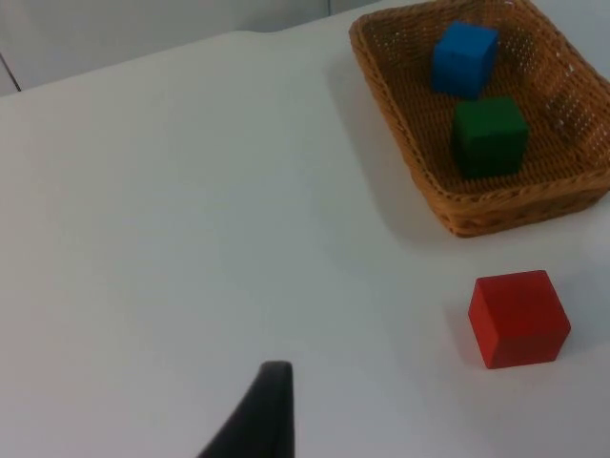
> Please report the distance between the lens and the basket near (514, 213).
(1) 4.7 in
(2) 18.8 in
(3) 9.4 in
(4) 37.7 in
2
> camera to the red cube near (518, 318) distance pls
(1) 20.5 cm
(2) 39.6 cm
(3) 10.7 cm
2
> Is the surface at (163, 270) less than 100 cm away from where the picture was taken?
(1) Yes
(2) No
1
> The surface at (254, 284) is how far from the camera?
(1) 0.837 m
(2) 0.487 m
2
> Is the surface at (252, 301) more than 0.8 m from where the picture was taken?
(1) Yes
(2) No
2
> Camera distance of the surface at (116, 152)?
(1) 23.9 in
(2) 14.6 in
1
